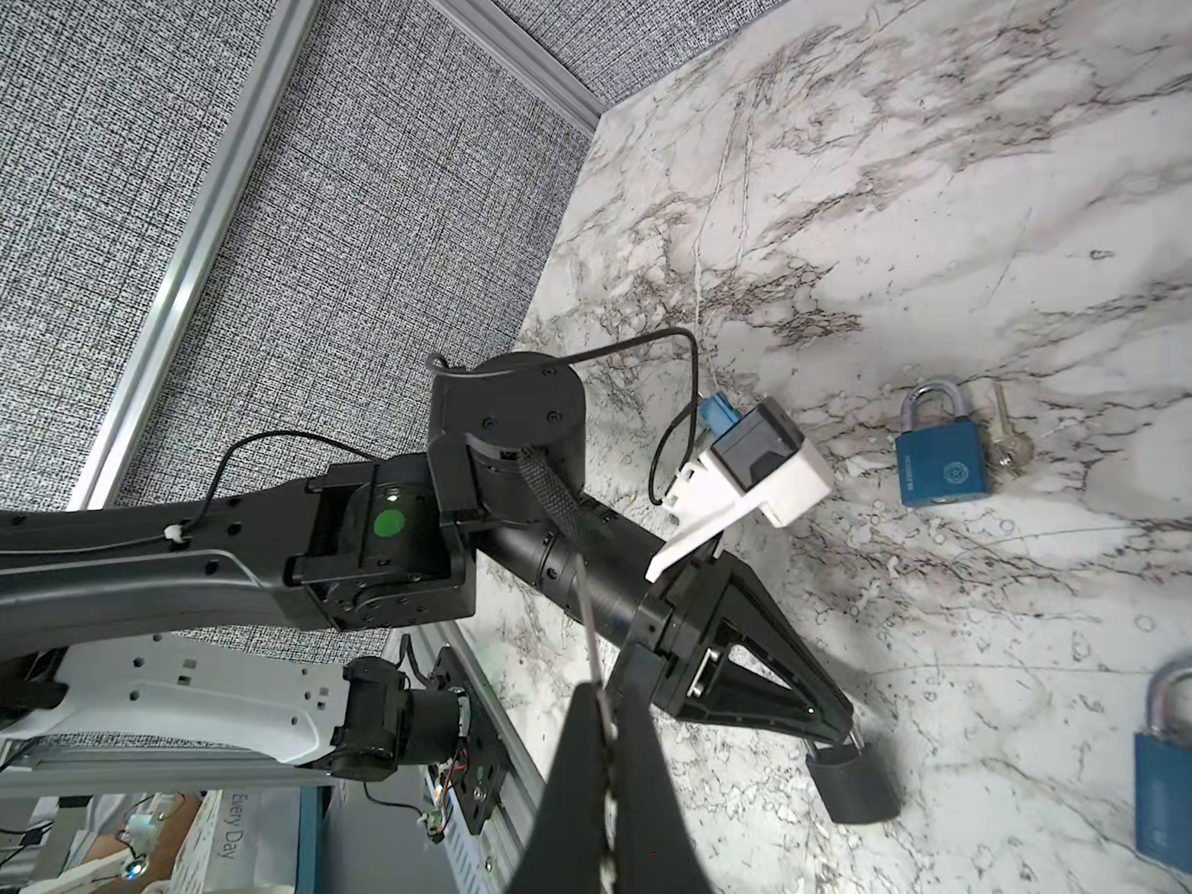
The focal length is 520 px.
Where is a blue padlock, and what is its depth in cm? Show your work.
Pixel: (942, 469)
Endpoints: (928, 380), (946, 502)
Size in pixels = √((946 − 928)² + (502 − 380)²) = 123 px
Real size ≈ 6.4 cm
Distance = focal length × real size / size in pixels = 520 × 6.4 / 123 = 27.1 cm
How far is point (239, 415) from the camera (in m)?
0.671
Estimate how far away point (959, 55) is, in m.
0.333
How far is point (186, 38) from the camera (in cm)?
58.3
